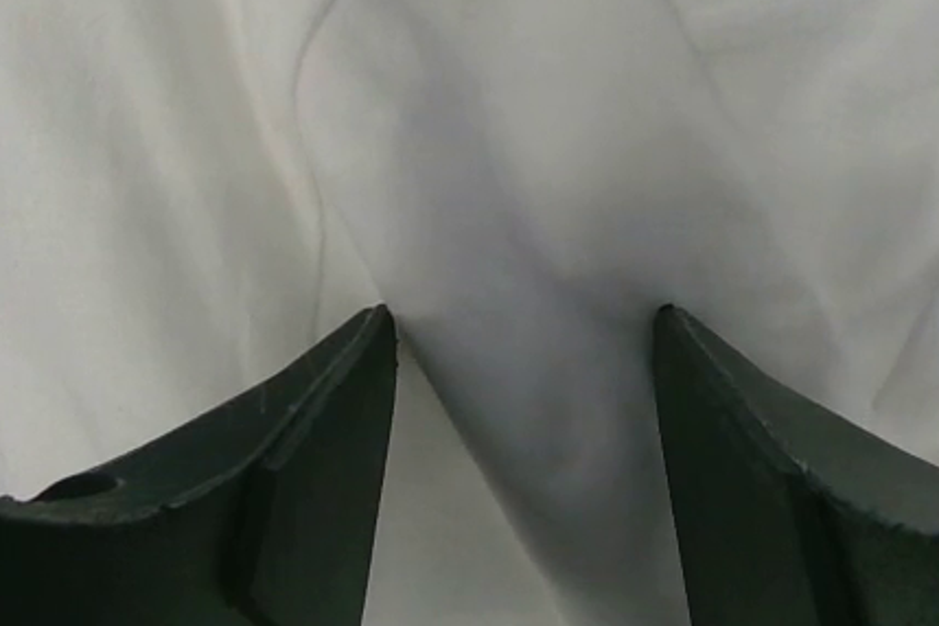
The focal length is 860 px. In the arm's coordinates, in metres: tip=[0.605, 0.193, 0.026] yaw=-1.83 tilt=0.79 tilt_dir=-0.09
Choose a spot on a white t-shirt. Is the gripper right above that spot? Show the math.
White t-shirt: at (528, 14)
Where the gripper would land: (524, 324)
Gap right in the image ≈ 0.000 m
Gap up in the image ≈ 0.053 m
Image right, in the arm's axes = (cos(yaw), sin(yaw)) = (cos(-1.83), sin(-1.83)) = (-0.256, -0.967)
Image up, in the arm's axes = (-sin(yaw), cos(yaw)) = (0.967, -0.256)
Move = gap right × image right + gap up × image up = 0.000 × (-0.256, -0.967) + 0.053 × (0.967, -0.256) = (0.051, -0.014) m
Target = tip + move = (0.605, 0.193) + (0.051, -0.014) = (0.656, 0.179) m
Length of the move = √(0.051² + (-0.014)²) = 0.053 m
Lined up (within 0.02 m)? 0.053 ≥ 0.02, so no
